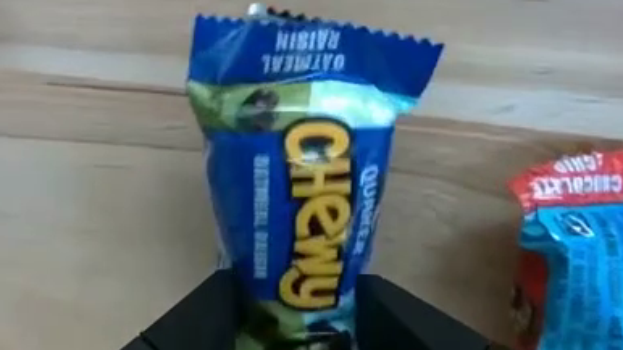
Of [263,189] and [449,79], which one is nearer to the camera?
[263,189]

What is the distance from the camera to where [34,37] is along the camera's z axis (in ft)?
0.331

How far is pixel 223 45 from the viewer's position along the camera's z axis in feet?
0.269

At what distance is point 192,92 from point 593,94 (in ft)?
0.256

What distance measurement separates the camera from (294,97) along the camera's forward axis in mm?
82

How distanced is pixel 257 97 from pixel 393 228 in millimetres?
47

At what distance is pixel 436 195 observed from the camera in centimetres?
11.2

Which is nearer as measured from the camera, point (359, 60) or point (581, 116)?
point (359, 60)

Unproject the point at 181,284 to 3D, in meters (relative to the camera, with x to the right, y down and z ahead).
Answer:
(-0.029, 0.025, 0.114)

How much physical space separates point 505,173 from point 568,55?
0.99 inches

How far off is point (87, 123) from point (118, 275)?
0.035 meters

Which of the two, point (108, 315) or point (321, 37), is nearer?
point (321, 37)

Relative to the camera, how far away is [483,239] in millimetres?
115

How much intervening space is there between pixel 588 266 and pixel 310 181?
0.049 meters

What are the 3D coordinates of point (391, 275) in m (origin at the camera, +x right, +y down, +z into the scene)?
(0.017, 0.022, 0.116)

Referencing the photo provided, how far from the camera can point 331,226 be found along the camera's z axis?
8.5cm

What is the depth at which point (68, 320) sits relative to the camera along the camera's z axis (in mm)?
116

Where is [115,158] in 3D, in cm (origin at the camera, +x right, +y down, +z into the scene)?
(-4.2, -0.3, 10.7)

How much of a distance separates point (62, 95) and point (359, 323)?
0.246 feet

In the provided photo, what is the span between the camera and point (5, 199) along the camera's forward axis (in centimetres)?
10.8

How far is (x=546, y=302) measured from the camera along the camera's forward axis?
93mm
